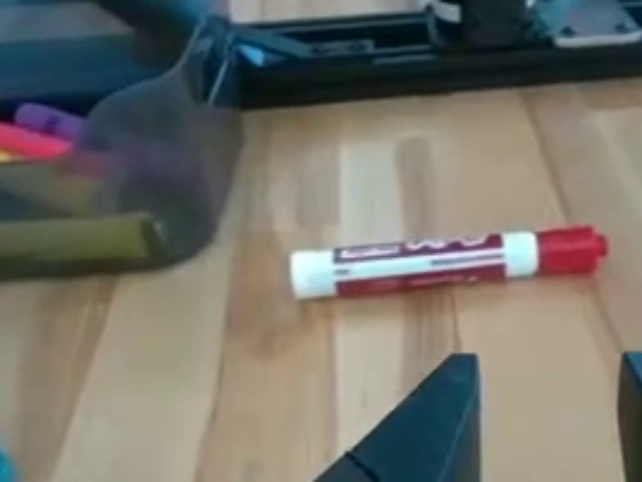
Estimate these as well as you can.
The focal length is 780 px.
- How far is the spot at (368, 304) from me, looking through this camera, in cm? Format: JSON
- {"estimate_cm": 30.0}
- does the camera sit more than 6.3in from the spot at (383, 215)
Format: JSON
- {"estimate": true}
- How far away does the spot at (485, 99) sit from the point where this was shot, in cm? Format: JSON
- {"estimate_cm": 41.9}
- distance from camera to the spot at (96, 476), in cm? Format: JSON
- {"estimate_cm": 25.6}
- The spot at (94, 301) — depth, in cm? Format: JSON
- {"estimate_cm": 32.7}
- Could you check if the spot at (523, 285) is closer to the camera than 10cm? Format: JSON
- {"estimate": false}
